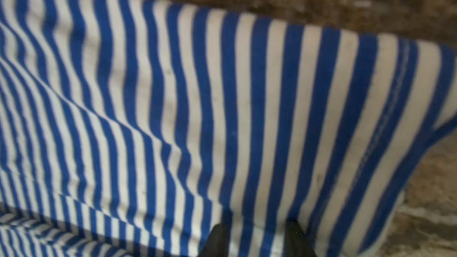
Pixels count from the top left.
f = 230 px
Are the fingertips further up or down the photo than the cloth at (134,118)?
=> In the photo, the fingertips appear further down.
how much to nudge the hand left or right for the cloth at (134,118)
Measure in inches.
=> The lateral offset of the cloth at (134,118) from the gripper fingertips is 2.0 inches left.
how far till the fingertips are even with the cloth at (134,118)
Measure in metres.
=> Projected onto the approach axis, the distance from the fingertips to the cloth at (134,118) comes to 0.018 metres.
